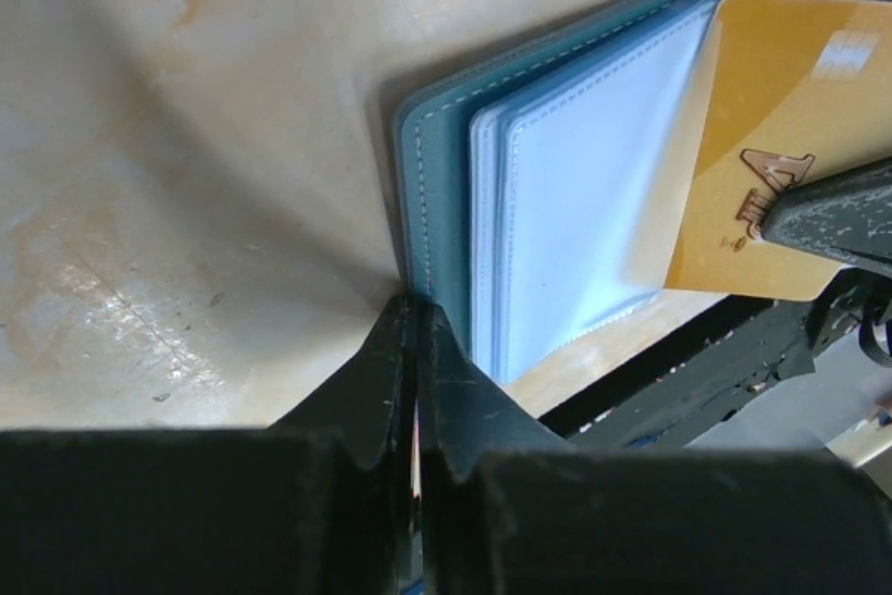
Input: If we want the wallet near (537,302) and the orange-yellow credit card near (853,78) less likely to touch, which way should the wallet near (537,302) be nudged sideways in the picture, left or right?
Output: Left
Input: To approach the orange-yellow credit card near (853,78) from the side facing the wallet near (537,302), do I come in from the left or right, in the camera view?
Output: Left
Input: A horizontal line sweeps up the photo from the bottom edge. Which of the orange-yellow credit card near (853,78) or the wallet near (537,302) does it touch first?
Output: The wallet
